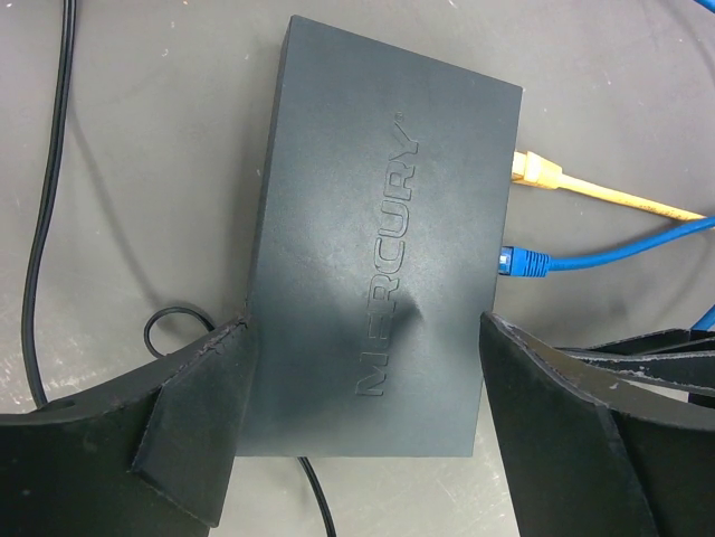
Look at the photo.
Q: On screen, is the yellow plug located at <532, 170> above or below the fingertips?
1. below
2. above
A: 2.
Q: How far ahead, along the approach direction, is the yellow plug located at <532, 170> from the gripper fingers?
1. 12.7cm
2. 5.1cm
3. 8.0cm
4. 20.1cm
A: 3.
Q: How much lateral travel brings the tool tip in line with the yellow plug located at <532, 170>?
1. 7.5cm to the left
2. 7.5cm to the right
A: 2.
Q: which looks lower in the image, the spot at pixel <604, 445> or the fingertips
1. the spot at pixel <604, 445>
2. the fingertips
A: 1.
